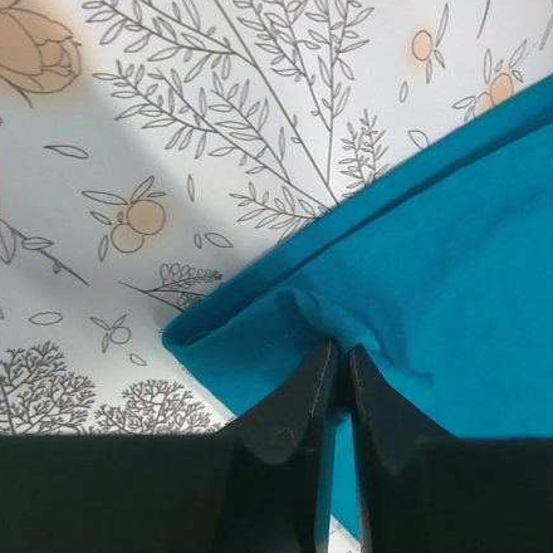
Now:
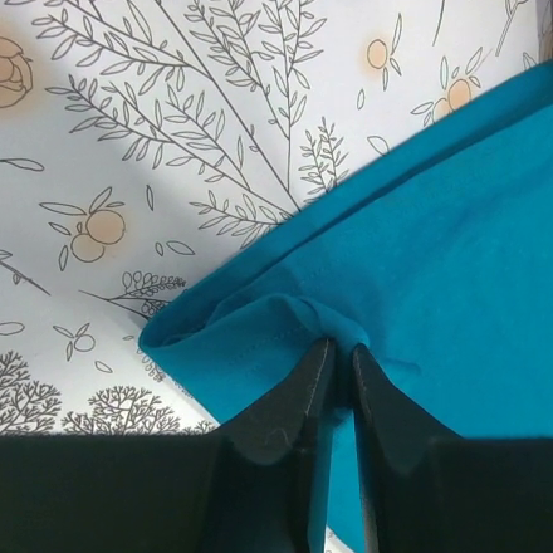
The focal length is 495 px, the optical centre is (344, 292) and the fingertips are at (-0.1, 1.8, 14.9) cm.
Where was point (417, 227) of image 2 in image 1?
[454, 225]
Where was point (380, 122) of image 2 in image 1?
[421, 116]
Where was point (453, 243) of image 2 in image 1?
[487, 241]
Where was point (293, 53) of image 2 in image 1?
[339, 43]
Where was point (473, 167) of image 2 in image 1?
[513, 164]
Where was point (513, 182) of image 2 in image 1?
[551, 181]
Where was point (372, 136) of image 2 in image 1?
[413, 130]
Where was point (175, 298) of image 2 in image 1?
[211, 292]
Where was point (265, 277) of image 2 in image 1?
[298, 274]
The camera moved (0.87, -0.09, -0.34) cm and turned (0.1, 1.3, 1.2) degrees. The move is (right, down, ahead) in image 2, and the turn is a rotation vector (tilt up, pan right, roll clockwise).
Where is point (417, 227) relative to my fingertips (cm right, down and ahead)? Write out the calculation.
In image 1: (454, 225)
Lens distortion: small
With the camera's turn undone = (454, 225) rotated by (-0.1, -1.3, -1.2) degrees = (441, 224)
Shift in x = 441 − 417 = 24 px
Pixels from centre = 441 − 344 = 97 px
Depth = (focal length × move right − pixels from centre × move ahead) / shift = (495 × 0.87 − 97 × (-0.34)) / 24 = (430.65 − (-32.98)) / 24 = 463.63 / 24 = 19.3 cm
Right of the camera = (x − centre x) × depth / focal length = (417 − 344) × 19.3 / 495 = 2.8 cm
Down from the camera = (y − centre y) × depth / focal length = (227 − 292) × 19.3 / 495 = -2.5 cm
From the fingertips = (right, down, depth) − fingertips = (2.8, -2.5, 19.3) − (-0.1, 1.8, 14.9) = (2.9, -4.3, 4.4) cm
Between the fingers? no
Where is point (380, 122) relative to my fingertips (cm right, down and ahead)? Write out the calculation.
In image 1: (421, 116)
Lens distortion: small
With the camera's turn undone = (421, 116) rotated by (-0.1, -1.3, -1.2) degrees = (406, 116)
Shift in x = 406 − 380 = 26 px
Pixels from centre = 406 − 344 = 62 px
Depth = (focal length × move right − pixels from centre × move ahead) / shift = (495 × 0.87 − 62 × (-0.34)) / 26 = (430.65 − (-21.08)) / 26 = 451.73 / 26 = 17.4 cm
Right of the camera = (x − centre x) × depth / focal length = (380 − 344) × 17.4 / 495 = 1.3 cm
Down from the camera = (y − centre y) × depth / focal length = (122 − 292) × 17.4 / 495 = -6.0 cm
From the fingertips = (right, down, depth) − fingertips = (1.3, -6.0, 17.4) − (-0.1, 1.8, 14.9) = (1.4, -7.8, 2.5) cm
Between the fingers? no
